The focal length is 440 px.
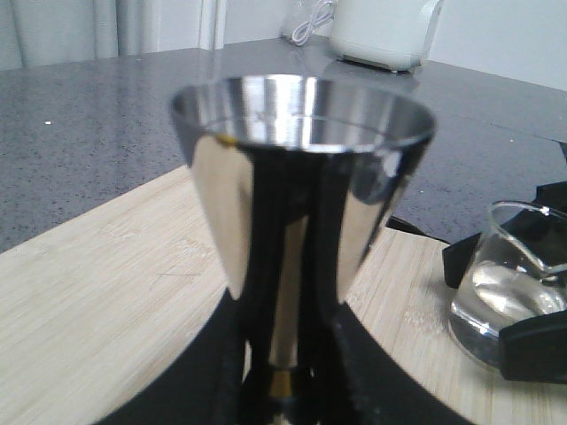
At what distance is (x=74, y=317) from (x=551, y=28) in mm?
1188

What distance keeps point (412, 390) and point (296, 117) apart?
0.069 meters

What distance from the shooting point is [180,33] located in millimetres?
773

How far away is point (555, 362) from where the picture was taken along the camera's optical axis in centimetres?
16.5

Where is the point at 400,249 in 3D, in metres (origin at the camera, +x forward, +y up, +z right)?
(0.267, -0.033, 0.071)

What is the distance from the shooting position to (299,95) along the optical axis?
0.110 metres

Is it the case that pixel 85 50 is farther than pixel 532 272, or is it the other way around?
pixel 85 50

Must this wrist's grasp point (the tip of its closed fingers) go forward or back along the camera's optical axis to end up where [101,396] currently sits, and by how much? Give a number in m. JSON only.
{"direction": "forward", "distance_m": 0.036}

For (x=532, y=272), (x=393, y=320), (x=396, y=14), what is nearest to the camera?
(x=532, y=272)

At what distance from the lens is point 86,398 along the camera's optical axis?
0.150 metres

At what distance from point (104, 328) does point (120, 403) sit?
0.036m

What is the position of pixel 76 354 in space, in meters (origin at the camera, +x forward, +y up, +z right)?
(0.165, -0.060, -0.078)

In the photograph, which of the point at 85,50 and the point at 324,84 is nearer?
the point at 324,84

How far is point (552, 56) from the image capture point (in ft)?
3.439

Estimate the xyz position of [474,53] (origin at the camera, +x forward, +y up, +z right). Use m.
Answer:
(1.121, 0.359, 0.485)

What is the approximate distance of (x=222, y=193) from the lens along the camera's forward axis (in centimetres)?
6.7

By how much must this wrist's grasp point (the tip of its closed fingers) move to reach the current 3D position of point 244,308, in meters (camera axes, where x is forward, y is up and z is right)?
(-0.035, 0.012, -0.007)

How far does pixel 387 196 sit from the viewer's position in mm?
69

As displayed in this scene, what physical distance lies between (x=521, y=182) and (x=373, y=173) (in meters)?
0.461

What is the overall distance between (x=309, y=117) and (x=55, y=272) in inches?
6.04

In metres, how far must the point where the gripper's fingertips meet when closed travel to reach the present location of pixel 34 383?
0.098

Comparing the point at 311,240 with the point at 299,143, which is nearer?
the point at 311,240

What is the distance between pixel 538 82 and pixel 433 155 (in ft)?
2.598

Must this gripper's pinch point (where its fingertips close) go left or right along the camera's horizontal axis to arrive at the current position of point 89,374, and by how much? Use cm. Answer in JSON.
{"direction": "left", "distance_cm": 6.9}

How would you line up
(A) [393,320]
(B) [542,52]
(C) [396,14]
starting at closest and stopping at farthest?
(A) [393,320] → (C) [396,14] → (B) [542,52]

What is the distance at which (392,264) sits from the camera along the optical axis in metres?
0.251

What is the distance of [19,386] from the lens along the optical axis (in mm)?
150
